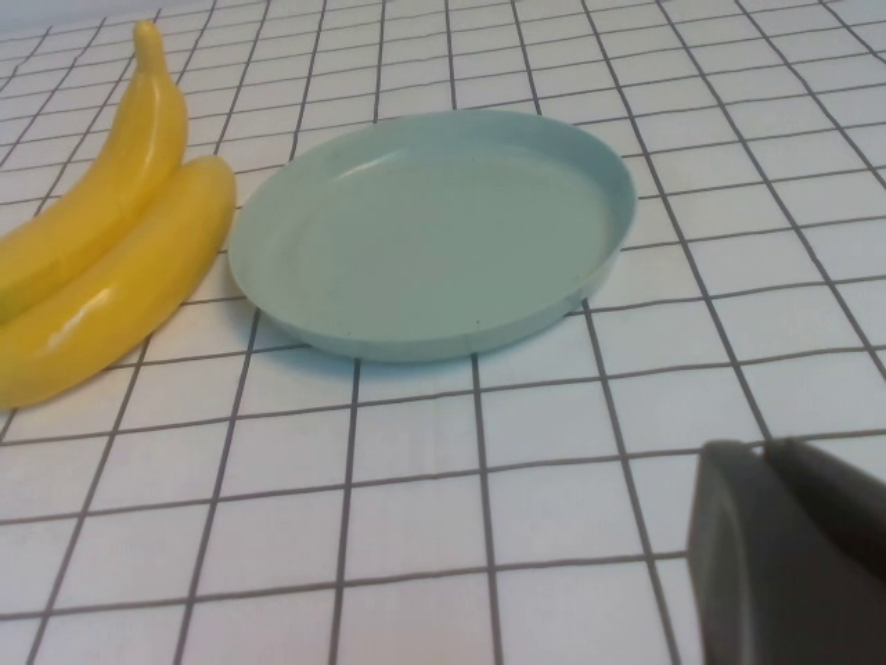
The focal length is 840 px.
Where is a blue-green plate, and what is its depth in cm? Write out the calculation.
Location: (429, 229)
Opposite edges: (231, 270), (636, 203)
Size in pixels = sqrt((636 - 231)^2 + (270 - 203)^2) = 411 px
Physical size ≈ 18.5 cm
Depth = focal length * physical size / size in pixels = 840 * 18.5 / 411 = 37.8 cm
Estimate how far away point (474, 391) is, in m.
0.32
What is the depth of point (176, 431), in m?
0.33
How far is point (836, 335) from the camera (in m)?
0.32
